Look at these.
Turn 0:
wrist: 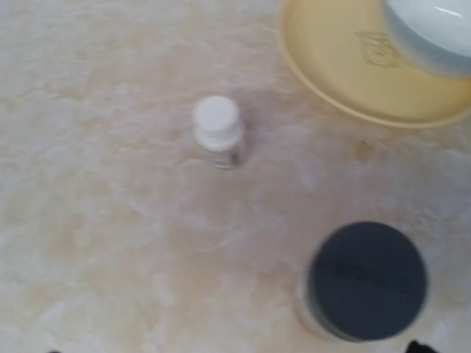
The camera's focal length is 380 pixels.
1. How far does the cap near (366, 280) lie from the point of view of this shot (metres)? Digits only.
0.15
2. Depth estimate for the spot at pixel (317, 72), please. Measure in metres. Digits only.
0.32
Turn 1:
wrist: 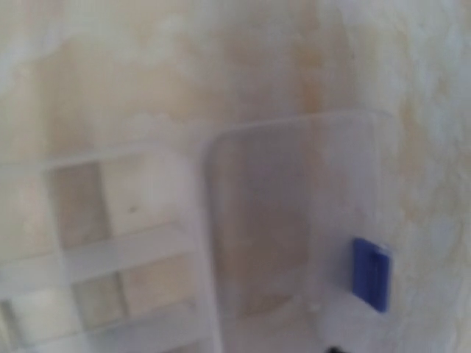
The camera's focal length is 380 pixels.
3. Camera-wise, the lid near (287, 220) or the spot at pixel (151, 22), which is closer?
spot at pixel (151, 22)
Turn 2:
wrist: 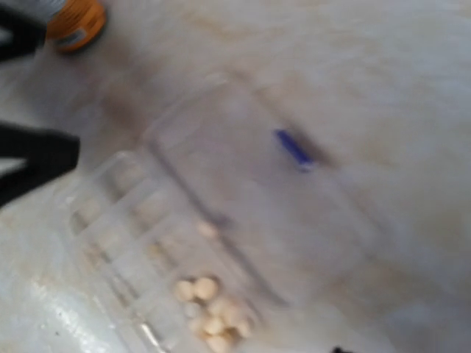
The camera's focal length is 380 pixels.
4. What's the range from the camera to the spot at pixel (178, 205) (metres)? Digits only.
0.21
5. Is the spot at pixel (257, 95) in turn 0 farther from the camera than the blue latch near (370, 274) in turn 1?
Yes
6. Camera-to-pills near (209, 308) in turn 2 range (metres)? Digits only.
0.20
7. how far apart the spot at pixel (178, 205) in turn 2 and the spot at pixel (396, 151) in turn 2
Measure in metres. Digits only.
0.13
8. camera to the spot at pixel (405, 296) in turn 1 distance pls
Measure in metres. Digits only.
0.17
